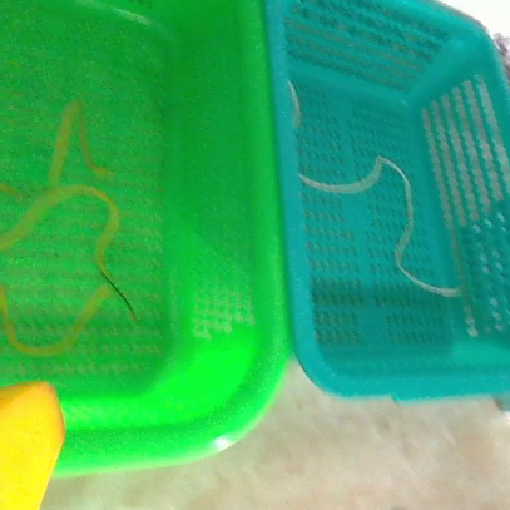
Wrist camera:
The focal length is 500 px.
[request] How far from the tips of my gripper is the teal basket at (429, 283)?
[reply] 39.2 cm
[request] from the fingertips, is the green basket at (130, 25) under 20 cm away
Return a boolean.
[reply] false
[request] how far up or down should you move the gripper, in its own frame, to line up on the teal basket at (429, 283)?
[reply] 17.8 cm down
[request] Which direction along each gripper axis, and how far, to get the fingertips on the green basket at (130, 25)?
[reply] 14.6 cm left; 4.7 cm up; 36.9 cm forward
